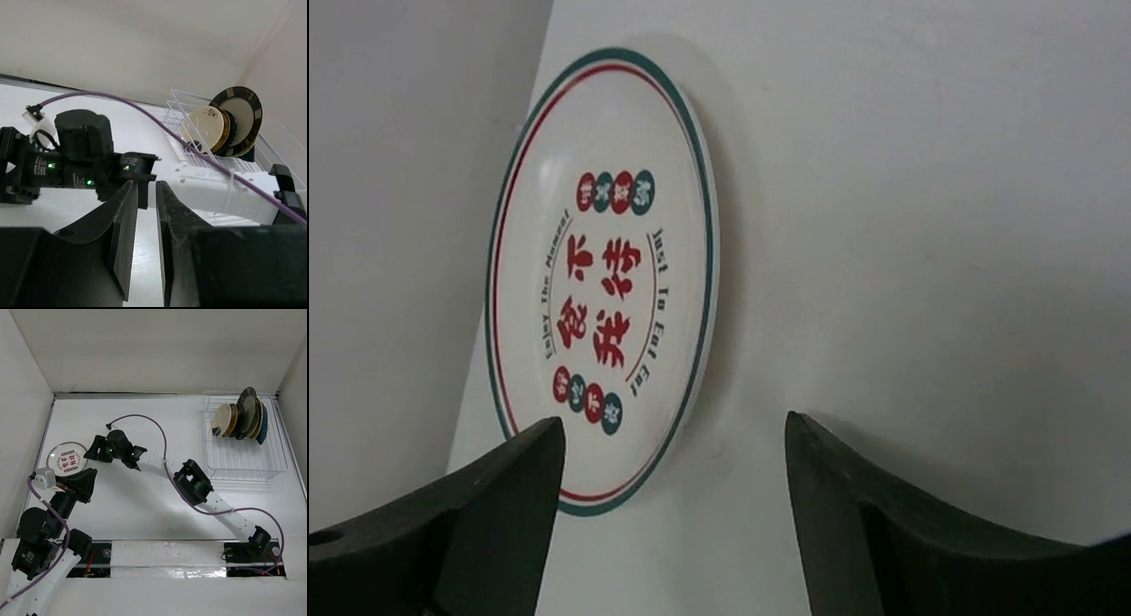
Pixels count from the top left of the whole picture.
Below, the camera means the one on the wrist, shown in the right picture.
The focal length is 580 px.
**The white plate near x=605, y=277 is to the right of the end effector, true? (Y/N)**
N

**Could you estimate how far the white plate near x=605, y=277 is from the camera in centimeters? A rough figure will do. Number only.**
23

